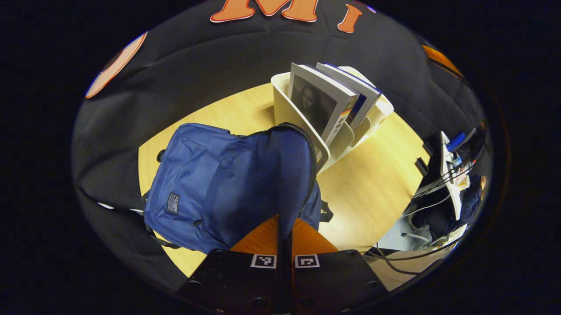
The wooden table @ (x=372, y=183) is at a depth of thirty-six centimetres.
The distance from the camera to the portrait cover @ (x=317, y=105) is twenty-six centimetres.
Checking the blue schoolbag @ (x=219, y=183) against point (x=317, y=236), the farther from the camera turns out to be the blue schoolbag @ (x=219, y=183).
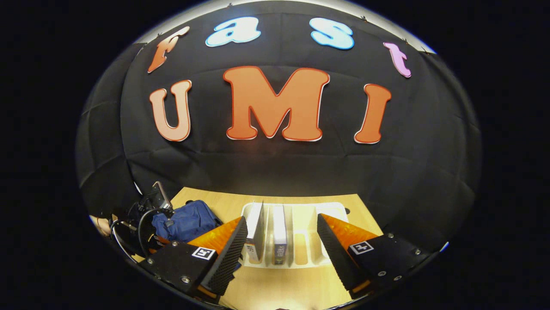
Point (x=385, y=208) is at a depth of sixty-nine centimetres.
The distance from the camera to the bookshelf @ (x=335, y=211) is forty-one centimetres.
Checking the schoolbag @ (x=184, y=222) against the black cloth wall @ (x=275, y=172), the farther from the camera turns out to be the black cloth wall.
